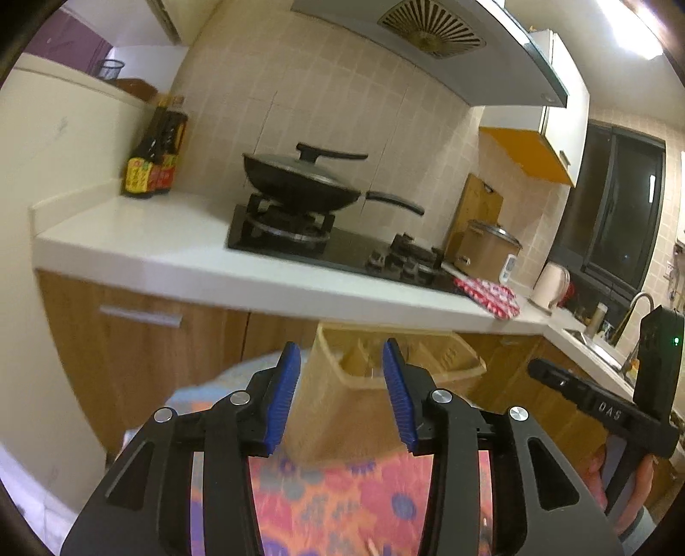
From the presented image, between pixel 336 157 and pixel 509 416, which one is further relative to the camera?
pixel 336 157

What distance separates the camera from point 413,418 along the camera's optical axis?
0.233ft

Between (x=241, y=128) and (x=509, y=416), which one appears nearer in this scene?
(x=509, y=416)

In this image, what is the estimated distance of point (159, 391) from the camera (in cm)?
37.1

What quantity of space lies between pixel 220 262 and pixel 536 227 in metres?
1.532

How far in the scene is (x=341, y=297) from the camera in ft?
1.301

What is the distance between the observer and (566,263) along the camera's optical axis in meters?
1.210

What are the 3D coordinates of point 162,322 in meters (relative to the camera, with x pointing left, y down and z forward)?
(0.262, 0.057, 0.316)

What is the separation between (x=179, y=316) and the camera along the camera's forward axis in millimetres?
329

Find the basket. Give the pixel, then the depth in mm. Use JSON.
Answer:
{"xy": [349, 413], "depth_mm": 191}

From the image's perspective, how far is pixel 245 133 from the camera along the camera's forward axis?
718 millimetres

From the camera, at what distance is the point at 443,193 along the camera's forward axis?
3.537 ft

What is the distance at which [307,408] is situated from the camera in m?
0.210

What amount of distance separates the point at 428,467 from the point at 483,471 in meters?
0.100

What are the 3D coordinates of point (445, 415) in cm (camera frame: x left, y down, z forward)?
(-3.1, 4.0, 6.8)

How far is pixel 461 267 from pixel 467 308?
51.1 cm

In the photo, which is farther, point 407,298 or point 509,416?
point 407,298

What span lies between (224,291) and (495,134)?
131.4 centimetres
